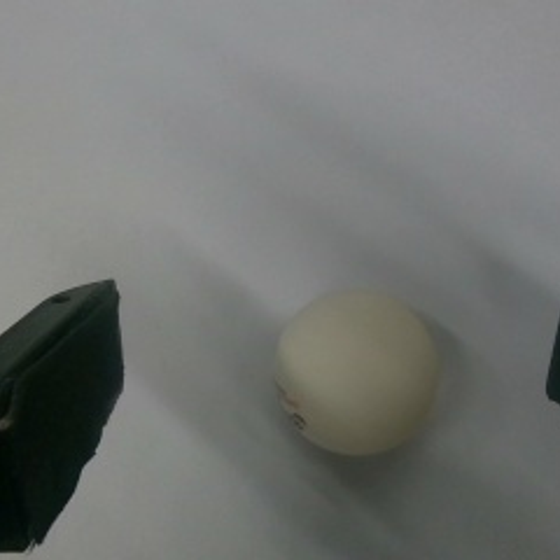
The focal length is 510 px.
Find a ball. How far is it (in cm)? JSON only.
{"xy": [358, 358], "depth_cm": 11.2}
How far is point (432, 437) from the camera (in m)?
0.140
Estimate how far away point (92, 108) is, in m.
0.177
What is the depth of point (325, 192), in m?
0.163
